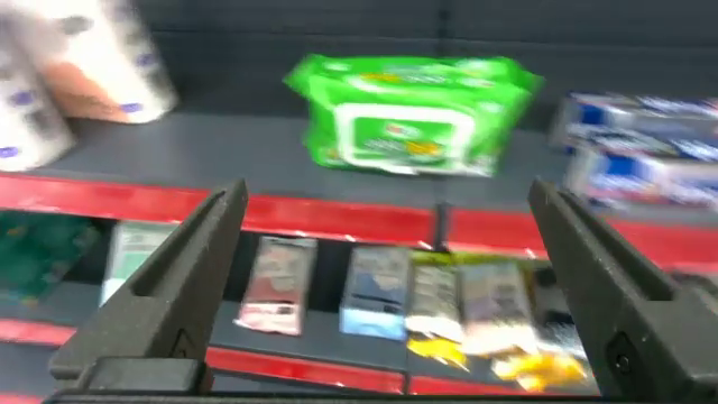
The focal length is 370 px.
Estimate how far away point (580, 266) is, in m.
0.098
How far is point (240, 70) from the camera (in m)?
0.554
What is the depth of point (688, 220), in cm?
31.4
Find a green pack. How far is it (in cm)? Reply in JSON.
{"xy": [410, 112], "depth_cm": 31.3}
